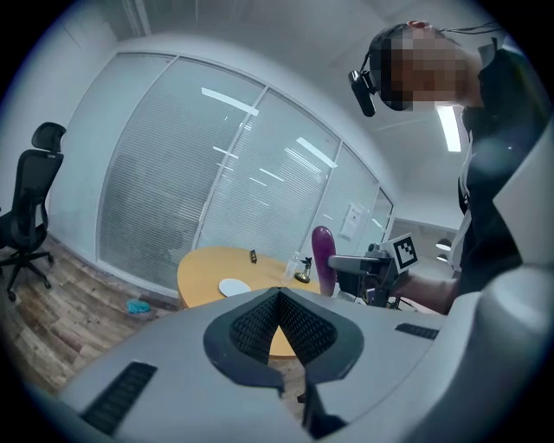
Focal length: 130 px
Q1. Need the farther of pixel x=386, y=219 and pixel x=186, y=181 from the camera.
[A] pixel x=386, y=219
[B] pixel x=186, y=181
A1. [A]

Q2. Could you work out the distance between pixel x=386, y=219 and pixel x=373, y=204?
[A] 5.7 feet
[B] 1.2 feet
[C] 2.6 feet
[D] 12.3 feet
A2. [C]

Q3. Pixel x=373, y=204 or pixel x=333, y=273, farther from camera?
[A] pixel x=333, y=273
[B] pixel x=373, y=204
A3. [B]

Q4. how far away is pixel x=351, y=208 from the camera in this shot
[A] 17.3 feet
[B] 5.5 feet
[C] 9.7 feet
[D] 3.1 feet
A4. [B]

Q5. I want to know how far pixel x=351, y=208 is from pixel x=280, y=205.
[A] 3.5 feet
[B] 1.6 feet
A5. [A]

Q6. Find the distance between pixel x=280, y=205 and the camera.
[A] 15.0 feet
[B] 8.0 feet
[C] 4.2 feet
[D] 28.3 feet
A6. [C]

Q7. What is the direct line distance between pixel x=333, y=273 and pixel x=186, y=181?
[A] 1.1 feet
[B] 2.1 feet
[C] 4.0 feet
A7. [C]

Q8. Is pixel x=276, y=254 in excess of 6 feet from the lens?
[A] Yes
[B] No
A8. [B]

